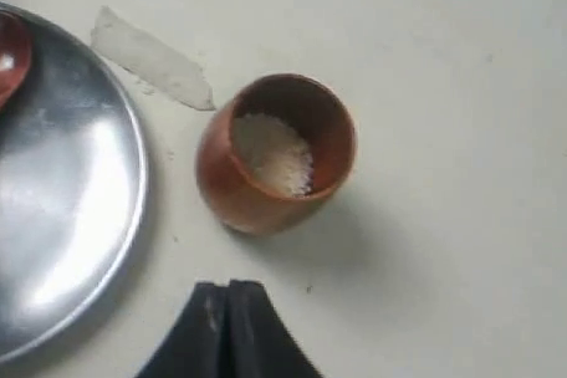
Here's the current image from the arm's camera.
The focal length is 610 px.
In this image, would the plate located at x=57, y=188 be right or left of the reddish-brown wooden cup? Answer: left
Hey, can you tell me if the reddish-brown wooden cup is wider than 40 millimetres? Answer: yes
